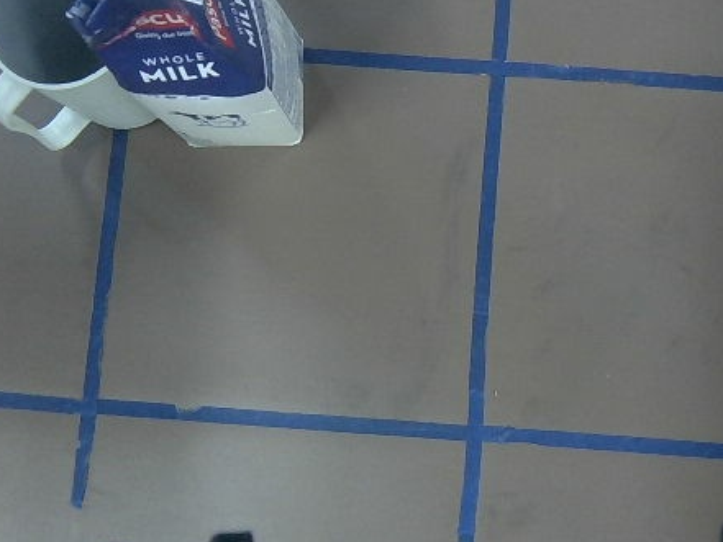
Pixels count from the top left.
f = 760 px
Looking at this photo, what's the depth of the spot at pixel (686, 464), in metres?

0.466

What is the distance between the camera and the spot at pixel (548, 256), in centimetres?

48.4

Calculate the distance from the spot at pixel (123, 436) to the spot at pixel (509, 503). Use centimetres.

24.7

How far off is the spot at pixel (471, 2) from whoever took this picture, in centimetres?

50.0

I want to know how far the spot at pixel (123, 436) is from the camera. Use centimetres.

49.7

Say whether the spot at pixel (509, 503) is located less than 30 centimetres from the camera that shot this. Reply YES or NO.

NO

